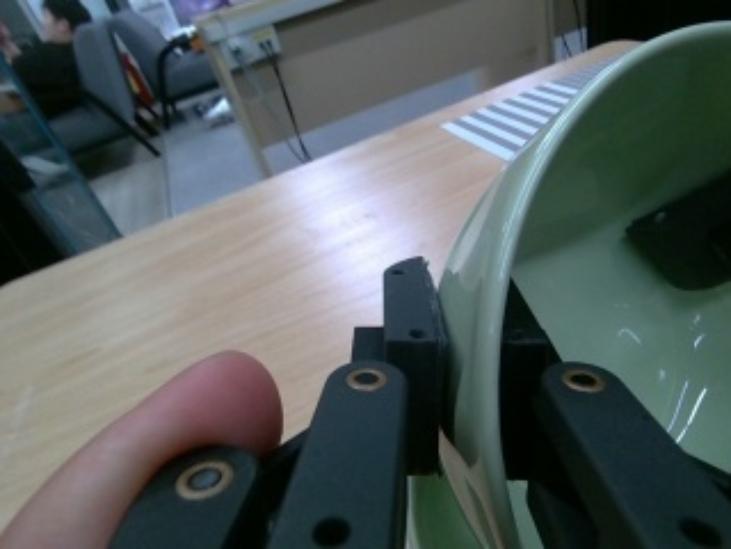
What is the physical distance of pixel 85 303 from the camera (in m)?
0.444

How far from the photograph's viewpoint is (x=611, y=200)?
15.4 centimetres

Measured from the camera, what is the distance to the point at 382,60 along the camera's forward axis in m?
1.542

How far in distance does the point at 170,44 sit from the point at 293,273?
3.084 metres

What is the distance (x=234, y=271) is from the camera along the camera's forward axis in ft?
1.378

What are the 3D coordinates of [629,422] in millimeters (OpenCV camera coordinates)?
(34, 19, 62)

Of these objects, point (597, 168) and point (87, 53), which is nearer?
point (597, 168)

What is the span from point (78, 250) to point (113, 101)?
6.054 feet

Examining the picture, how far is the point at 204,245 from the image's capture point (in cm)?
47.0

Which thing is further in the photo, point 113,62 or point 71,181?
point 113,62

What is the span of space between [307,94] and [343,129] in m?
0.196

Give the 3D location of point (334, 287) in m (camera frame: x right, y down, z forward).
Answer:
(-0.022, 0.009, 0.363)

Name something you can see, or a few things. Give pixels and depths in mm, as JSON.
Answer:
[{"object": "bowl", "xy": [716, 309], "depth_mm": 160}]

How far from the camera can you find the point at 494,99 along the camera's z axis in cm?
57.5

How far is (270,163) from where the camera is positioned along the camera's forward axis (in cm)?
169.8

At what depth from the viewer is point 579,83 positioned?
54.5 centimetres

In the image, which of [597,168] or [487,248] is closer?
[487,248]

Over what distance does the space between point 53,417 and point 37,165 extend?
1374 mm
